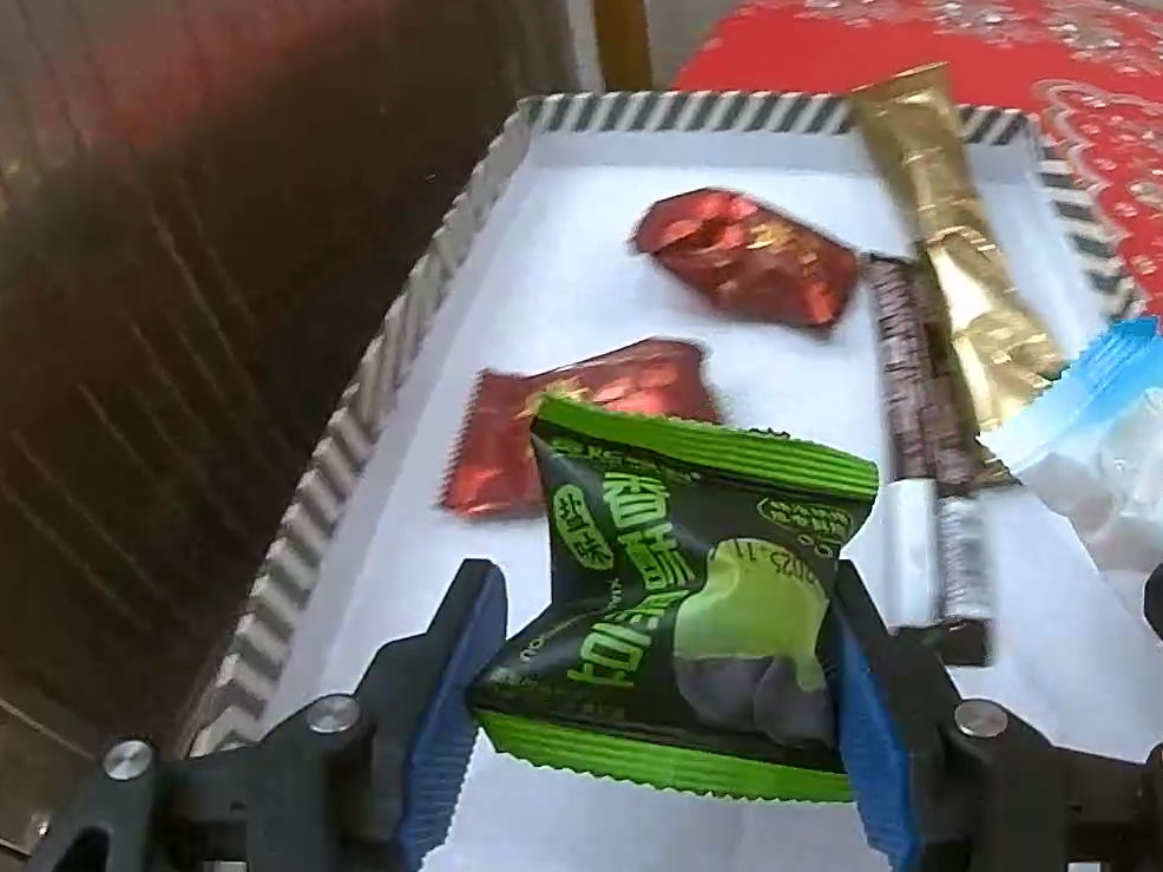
After mirroring the image left-to-right, which would appear higher, the gold packet seen at 1005,360 or the green snack packet seen at 671,659?
the gold packet

To move the view from the gold packet seen at 1005,360 over to the red foil packet seen at 763,264, should the camera pan left or right?
left

If the two were slid sideways, each keeping its distance from the camera, until they overlapped in the picture, which of the red foil packet seen at 763,264 or the green snack packet seen at 671,659 would be on top?
the green snack packet

If a tool must reach the red foil packet seen at 763,264 from the side facing the gold packet seen at 1005,360, is that left or right, from the camera's view?
right

In top-left-origin pixel coordinates, is the y of the gold packet seen at 1005,360 minus the y of the green snack packet seen at 671,659 negative or positive?
negative

If the two objects were actually the same size, which would look bigger in the image, the green snack packet seen at 671,659 or the red foil packet seen at 763,264?
the green snack packet

